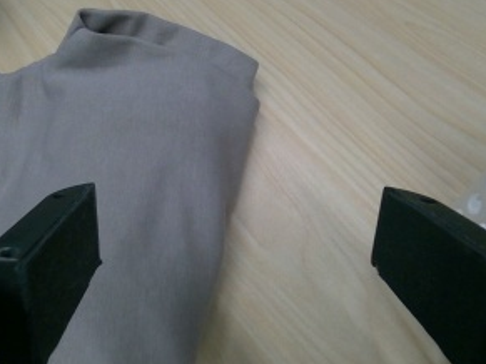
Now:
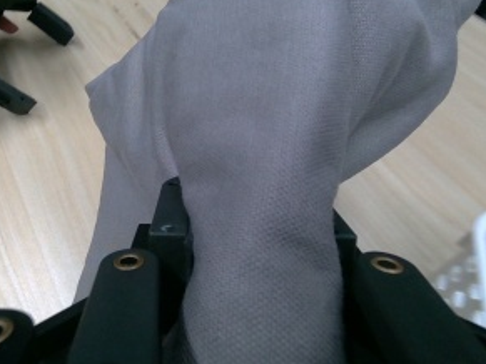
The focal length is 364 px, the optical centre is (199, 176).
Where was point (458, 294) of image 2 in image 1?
out of view
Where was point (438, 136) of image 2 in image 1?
[449, 40]
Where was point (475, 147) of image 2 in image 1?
out of view
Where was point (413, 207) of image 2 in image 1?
[425, 125]
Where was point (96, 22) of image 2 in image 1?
out of view
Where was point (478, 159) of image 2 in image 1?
out of view
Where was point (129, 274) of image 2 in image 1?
on the gripper
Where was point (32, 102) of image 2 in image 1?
out of view
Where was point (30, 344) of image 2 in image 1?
on the gripper
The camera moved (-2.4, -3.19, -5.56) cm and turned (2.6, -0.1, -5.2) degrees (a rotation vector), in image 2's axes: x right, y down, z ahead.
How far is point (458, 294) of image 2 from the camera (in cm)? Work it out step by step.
Match in image 1: out of view, so can't triangulate
Depth ≈ 18.9 cm
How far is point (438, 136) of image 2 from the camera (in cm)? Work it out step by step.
Match in image 1: (449, 40)
Lens distortion: small
With the camera's turn undone = (449, 40) rotated by (-2.6, 0.1, 5.2) degrees = (457, 81)
Parallax in y = 81 - 136 = -55 px
Pixels from centre = 81 - 176 = -95 px
Depth = (focal length * move down - pixels from centre * move ahead) / parallax = (364 * (-3.19) - (-95) * (-5.56)) / (-55) = (-1161.16 - 528.2) / (-55) = -1689.36 / (-55) = 30.7 cm
